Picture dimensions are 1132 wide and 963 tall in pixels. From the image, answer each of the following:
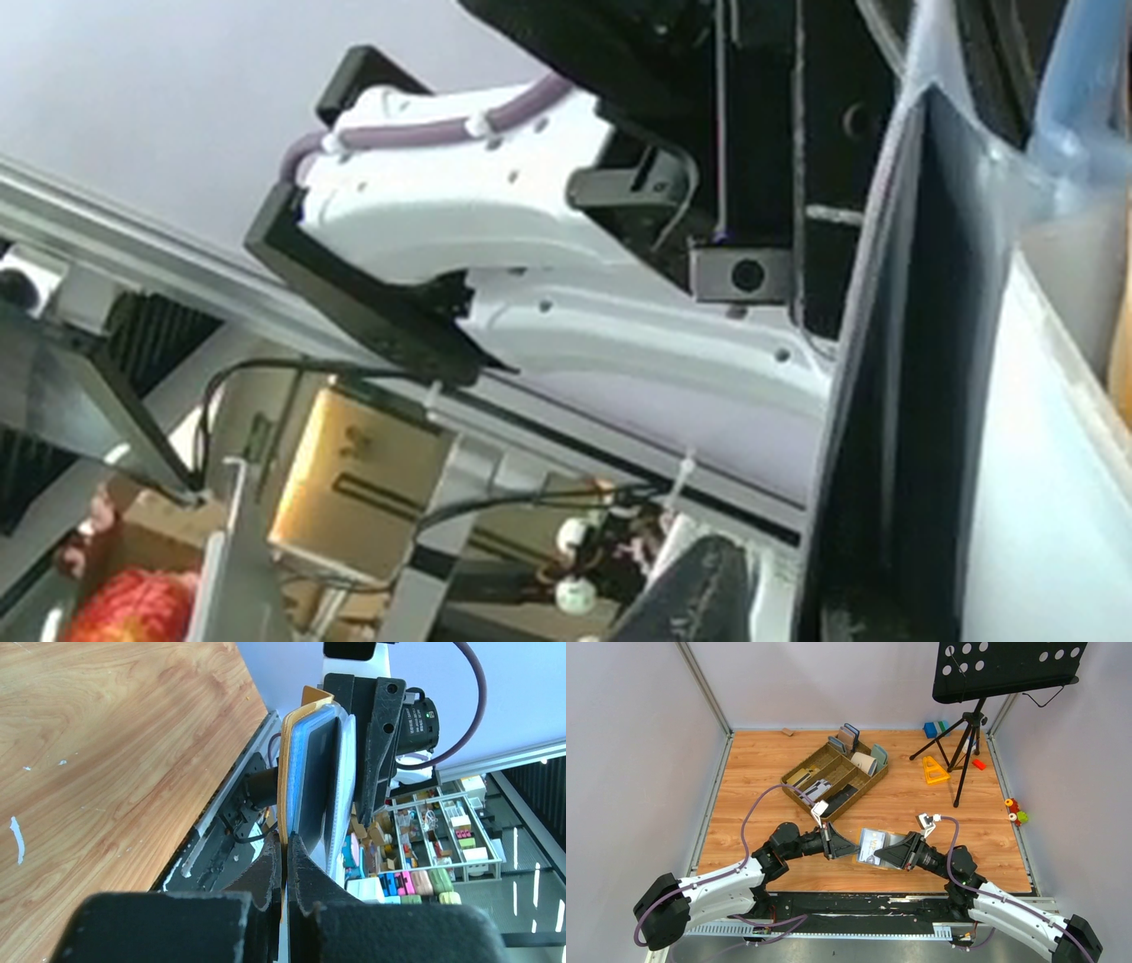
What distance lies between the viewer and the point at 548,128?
1.485 feet

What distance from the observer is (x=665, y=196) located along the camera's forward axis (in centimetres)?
38.7

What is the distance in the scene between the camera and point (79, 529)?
17.860 feet

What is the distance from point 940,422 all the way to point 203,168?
77.6 cm

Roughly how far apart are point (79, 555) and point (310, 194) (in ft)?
16.769

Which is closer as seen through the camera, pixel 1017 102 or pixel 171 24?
pixel 1017 102

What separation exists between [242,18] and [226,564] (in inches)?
11.87

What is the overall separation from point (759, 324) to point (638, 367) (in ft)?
0.251

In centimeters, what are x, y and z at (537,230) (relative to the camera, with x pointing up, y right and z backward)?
(2.9, -0.7, -46.7)

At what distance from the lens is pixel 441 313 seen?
599 millimetres

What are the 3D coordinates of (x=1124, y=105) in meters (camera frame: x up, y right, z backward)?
(0.022, 0.057, -0.137)

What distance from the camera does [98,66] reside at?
863mm

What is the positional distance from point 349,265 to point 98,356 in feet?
0.982

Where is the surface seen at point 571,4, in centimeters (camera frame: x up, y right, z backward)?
(6.9, 0.3, -31.7)

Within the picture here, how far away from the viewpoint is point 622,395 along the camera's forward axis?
2.841 feet

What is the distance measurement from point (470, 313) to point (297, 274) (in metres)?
0.069

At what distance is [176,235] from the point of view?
89.2 centimetres

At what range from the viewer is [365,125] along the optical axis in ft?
1.778

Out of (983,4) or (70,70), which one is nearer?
(983,4)

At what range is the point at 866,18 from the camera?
230 mm
